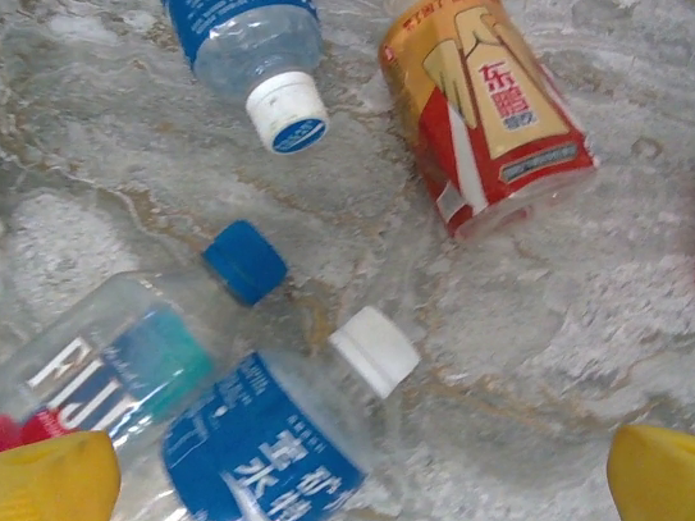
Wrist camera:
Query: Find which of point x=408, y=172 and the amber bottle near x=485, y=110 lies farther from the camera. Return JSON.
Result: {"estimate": "point x=408, y=172"}
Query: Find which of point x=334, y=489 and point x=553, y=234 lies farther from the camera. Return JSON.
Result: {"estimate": "point x=553, y=234"}
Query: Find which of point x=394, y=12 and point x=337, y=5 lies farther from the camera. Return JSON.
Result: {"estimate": "point x=337, y=5"}
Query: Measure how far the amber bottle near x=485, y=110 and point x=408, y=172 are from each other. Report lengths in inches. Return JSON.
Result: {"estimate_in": 2.5}
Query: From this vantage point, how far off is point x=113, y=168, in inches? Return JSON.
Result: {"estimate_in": 9.7}
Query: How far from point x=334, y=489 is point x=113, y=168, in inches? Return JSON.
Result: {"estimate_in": 7.3}
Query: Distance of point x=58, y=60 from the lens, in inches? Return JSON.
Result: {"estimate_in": 10.3}
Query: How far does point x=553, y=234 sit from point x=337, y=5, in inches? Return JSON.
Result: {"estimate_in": 6.4}
